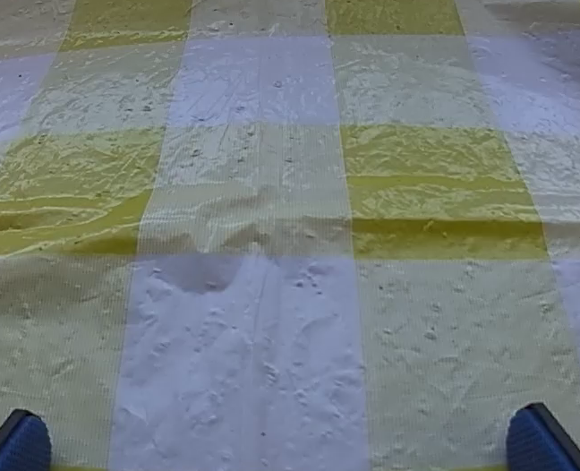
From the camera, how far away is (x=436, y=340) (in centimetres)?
12.9

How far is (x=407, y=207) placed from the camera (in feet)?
0.51

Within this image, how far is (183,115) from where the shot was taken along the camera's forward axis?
183 millimetres

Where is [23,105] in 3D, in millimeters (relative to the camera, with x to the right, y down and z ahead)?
(-101, -51, 192)

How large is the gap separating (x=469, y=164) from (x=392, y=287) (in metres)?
0.06

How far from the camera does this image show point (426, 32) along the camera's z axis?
0.695 ft

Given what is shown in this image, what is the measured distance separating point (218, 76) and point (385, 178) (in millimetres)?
76

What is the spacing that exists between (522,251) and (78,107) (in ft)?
0.51

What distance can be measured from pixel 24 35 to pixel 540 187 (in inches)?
8.70

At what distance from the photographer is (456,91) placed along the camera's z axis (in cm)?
19.1

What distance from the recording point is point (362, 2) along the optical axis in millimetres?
220

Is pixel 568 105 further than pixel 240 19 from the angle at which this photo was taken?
No

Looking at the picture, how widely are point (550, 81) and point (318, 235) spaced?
0.12m

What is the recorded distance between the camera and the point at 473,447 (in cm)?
11.2

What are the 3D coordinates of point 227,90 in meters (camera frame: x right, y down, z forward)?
(-0.022, -0.051, 0.191)

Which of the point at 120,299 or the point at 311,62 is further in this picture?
the point at 311,62

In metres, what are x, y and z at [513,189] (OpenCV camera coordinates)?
(0.068, -0.015, 0.160)

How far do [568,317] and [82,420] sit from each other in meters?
0.12

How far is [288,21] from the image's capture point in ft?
0.71

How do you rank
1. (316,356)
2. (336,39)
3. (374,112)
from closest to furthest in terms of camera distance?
(316,356), (374,112), (336,39)

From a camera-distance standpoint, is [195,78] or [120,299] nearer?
[120,299]

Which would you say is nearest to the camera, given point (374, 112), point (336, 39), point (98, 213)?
point (98, 213)

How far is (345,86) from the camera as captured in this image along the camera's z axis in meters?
0.19
